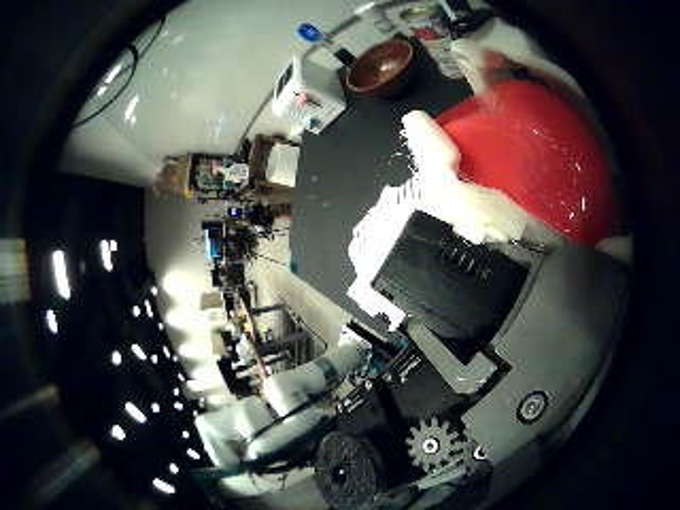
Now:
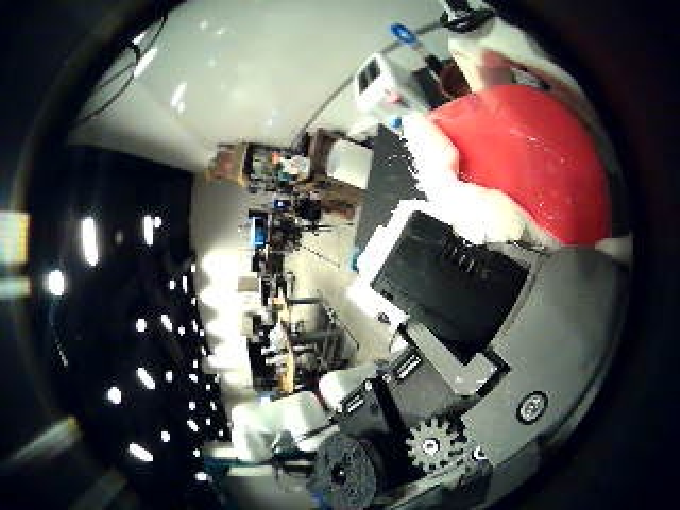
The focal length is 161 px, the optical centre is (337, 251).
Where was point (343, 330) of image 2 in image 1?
[309, 332]
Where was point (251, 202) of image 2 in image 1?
[204, 214]
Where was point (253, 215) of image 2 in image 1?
[208, 227]
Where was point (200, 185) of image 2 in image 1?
[150, 202]
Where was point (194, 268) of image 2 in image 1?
[155, 290]
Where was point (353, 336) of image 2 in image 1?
[321, 337]
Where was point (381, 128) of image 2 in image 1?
[304, 130]
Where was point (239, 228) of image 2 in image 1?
[193, 242]
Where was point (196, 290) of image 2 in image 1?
[161, 313]
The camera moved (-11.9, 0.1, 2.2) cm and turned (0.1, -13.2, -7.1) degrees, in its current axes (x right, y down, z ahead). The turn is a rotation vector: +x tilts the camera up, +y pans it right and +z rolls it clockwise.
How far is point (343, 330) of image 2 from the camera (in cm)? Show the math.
Match in image 1: (309, 332)
Lens distortion: small
Without the rotation = (309, 332) rotated by (-0.1, 13.2, 7.1) degrees = (337, 329)
Disparity in x = 337 - 343 = -6 px, too small to triangulate
Depth: about 206.2 cm
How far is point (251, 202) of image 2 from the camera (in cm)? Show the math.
Match in image 1: (204, 214)
Lens distortion: too large to triangulate
Depth: about 499.0 cm
